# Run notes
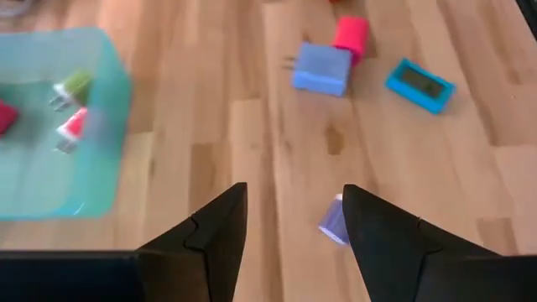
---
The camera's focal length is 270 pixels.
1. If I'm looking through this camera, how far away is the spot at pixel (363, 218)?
Approx. 8.7 centimeters
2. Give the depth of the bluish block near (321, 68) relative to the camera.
Approx. 28.4 centimeters
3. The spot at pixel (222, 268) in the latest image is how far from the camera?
Approx. 7.2 centimeters
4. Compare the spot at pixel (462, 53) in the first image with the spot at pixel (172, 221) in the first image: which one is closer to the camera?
The spot at pixel (172, 221) in the first image
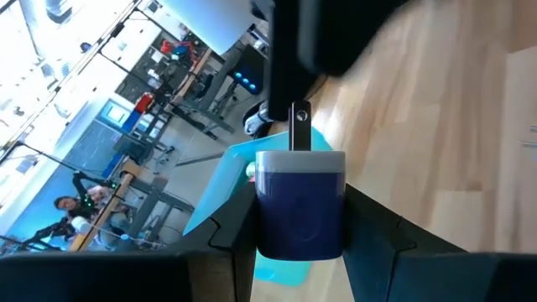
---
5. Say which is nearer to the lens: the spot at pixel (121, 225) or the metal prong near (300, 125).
The metal prong near (300, 125)
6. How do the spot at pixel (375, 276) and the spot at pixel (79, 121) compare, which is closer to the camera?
The spot at pixel (375, 276)
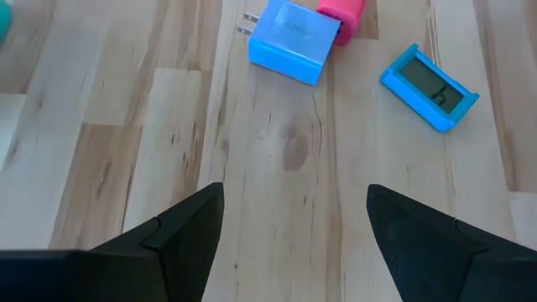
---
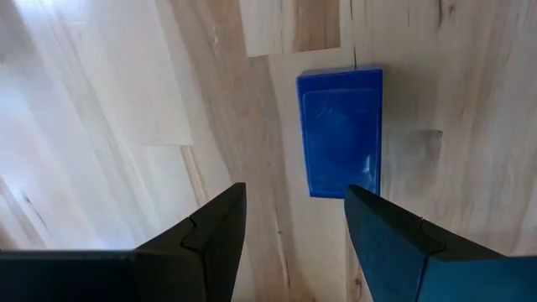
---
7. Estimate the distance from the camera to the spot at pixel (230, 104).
Approx. 14.5 centimeters
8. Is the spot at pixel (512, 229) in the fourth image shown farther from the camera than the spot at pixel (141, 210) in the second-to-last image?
No
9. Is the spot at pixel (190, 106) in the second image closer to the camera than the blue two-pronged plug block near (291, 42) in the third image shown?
No
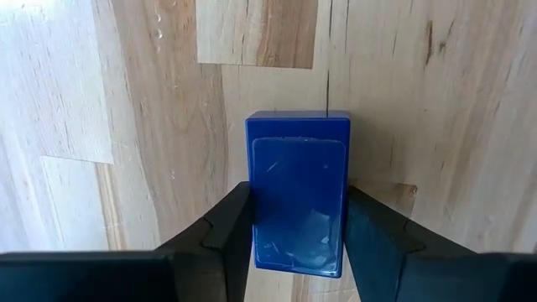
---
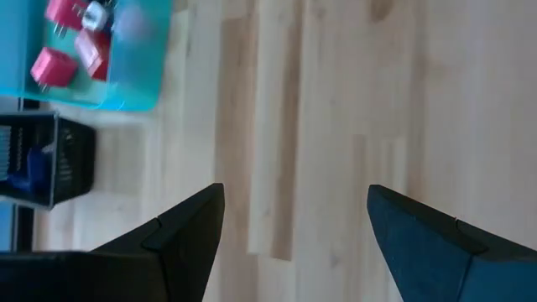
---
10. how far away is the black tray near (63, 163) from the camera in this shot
Approx. 30.9 centimeters
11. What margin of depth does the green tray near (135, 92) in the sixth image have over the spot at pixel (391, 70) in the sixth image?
Approx. 6.4 centimeters
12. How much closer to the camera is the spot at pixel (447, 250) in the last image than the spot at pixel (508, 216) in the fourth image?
6.3 centimeters
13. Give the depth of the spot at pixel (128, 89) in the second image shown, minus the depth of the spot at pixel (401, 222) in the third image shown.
349.6 centimeters
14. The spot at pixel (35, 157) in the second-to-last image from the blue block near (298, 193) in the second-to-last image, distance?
Approx. 11.6 centimeters
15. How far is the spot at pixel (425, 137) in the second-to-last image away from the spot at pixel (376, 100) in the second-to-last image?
Approx. 1.9 centimeters
